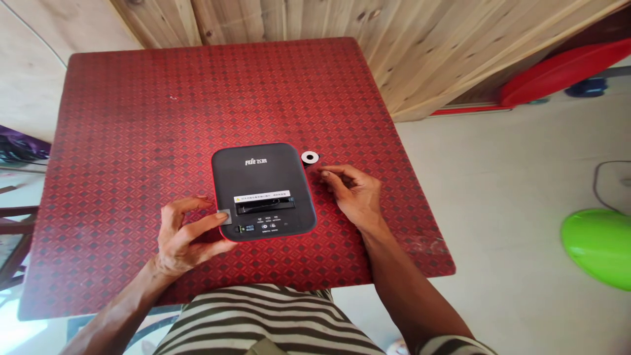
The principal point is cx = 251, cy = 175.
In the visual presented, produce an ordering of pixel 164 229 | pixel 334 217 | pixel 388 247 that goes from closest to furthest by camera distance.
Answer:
pixel 164 229, pixel 388 247, pixel 334 217

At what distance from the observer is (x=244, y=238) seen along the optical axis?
0.616ft

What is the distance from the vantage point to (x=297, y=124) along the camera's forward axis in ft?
1.118

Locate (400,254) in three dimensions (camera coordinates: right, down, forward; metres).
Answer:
(0.215, 0.151, 0.228)

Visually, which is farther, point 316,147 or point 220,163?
point 316,147

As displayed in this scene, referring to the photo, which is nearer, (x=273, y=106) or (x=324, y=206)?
(x=324, y=206)

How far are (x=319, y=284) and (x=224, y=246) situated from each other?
0.647 feet

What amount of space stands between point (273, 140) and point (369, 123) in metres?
0.220

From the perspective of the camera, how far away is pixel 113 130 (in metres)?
0.333

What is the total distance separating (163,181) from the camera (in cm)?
30.7

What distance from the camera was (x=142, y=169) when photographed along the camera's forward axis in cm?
31.4

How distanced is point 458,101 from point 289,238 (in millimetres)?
2109

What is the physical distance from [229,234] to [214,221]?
0.030m

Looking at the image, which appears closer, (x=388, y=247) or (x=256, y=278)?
(x=388, y=247)

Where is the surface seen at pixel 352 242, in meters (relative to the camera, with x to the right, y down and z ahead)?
(0.181, 0.156, 0.282)

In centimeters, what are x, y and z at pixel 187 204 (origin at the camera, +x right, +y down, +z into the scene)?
(-8.0, 4.7, 19.9)

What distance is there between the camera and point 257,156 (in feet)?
0.706

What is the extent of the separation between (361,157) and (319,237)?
224 mm

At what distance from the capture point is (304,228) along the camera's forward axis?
0.191 meters

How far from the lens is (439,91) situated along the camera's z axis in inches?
34.17

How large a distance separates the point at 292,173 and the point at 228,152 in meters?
0.094

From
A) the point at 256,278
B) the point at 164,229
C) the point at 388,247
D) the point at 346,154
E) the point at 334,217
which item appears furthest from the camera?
the point at 346,154

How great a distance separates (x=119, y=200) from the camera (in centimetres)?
29.6
